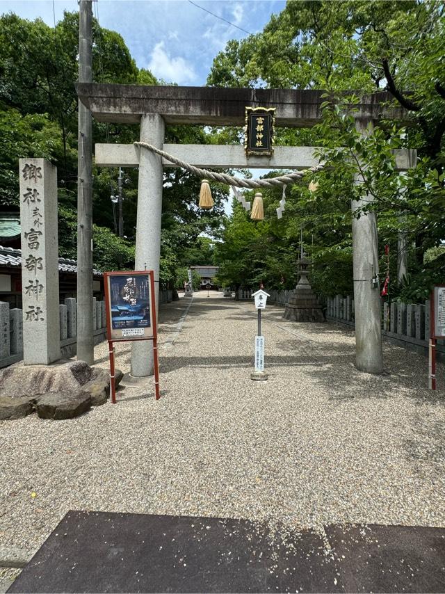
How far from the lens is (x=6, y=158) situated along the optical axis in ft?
34.6

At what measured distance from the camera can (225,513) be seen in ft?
7.39

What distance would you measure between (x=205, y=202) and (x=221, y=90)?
6.70ft

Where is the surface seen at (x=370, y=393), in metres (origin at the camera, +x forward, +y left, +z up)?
(4.79, -2.43, -1.57)

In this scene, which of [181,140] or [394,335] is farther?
[181,140]

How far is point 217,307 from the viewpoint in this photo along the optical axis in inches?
870

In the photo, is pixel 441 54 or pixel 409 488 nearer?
pixel 409 488

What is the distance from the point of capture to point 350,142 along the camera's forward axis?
10.8 ft

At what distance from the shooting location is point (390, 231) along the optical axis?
687 cm

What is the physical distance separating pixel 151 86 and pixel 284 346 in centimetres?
679

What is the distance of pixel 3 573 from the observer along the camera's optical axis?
1841mm

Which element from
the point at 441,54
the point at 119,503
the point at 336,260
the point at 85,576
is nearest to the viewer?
the point at 85,576

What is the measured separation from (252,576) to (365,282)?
5103mm

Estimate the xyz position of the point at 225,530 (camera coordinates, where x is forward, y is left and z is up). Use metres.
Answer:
(2.09, -0.02, -1.67)

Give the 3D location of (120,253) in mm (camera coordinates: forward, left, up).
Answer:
(10992, 3820, 1630)

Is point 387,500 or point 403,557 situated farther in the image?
point 387,500

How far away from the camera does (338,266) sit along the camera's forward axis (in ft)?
35.7

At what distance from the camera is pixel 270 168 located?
5.73m

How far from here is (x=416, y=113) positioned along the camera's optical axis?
5629mm

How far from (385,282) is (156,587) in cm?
743

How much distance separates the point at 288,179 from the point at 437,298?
10.6 feet

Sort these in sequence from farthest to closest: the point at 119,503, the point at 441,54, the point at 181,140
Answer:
the point at 181,140 > the point at 441,54 > the point at 119,503

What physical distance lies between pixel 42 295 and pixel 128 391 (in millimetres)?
2101
